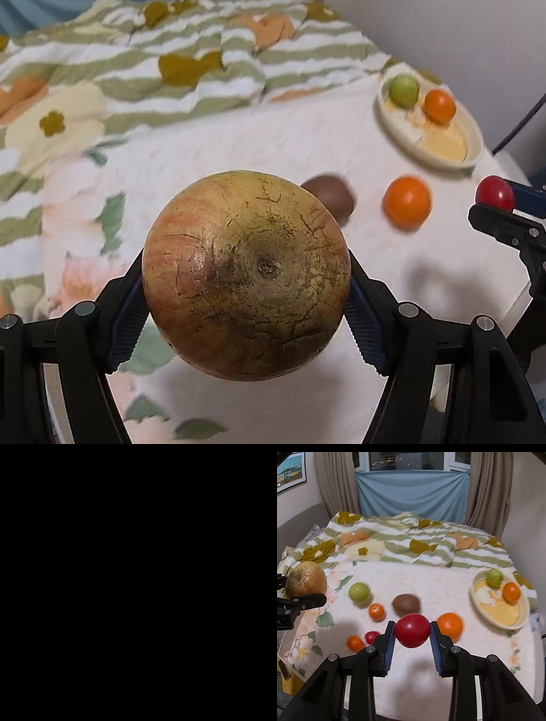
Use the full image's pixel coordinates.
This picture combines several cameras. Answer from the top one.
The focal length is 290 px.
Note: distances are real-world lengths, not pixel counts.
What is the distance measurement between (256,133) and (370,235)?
0.600 feet

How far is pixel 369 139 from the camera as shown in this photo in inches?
14.56

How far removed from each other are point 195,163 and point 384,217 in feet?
0.73

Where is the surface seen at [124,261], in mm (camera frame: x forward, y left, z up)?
(248, 139, -42)

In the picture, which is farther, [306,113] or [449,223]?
[306,113]

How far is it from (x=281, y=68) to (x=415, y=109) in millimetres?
468

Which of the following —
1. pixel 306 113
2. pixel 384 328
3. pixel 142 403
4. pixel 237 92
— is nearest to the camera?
pixel 384 328

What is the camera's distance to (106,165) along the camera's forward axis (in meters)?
0.29

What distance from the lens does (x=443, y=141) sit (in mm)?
390

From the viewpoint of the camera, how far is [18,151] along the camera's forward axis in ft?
1.46

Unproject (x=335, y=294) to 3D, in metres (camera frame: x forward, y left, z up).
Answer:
(0.083, -0.018, -0.022)

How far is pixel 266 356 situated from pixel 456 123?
51.4 centimetres

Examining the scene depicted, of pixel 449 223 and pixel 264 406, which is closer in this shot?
pixel 264 406

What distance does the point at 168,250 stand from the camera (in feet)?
0.24

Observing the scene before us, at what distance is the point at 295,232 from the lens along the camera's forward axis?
8.2 cm

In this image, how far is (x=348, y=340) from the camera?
24.5 cm

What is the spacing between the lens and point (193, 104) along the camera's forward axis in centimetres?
57.0

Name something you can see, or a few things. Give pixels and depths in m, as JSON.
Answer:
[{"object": "large yellow-red apple", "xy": [245, 274], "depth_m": 0.072}]
